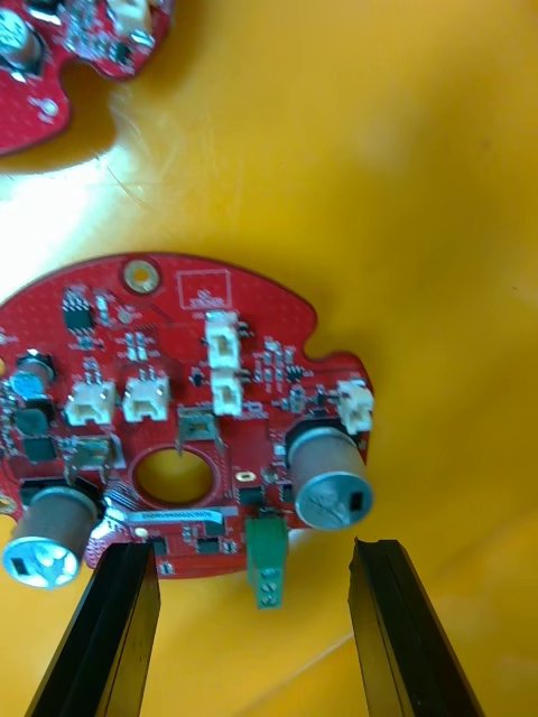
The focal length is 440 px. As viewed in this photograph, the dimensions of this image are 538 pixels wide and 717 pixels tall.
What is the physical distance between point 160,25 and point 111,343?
0.184ft

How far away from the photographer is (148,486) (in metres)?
0.107

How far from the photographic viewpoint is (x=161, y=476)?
0.352ft

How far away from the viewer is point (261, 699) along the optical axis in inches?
5.49

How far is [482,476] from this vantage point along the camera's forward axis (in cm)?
11.6

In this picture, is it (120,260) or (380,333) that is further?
(380,333)

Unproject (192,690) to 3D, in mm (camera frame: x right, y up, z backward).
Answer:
(-21, -108, -137)

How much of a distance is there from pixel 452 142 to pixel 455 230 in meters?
0.018

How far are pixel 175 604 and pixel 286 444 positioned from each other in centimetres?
6.6

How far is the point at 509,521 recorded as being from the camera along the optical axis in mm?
121

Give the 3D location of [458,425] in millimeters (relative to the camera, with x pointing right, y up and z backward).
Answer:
(51, -20, -111)

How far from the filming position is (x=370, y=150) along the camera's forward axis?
0.296 feet

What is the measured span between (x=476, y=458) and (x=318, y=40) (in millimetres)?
104

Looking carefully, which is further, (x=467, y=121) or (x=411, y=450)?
(x=411, y=450)

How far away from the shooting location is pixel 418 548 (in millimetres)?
123

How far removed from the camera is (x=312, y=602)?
0.127m

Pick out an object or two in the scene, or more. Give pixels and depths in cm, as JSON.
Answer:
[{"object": "round red circuit board", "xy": [185, 393], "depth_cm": 9.3}]

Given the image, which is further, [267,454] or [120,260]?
[267,454]
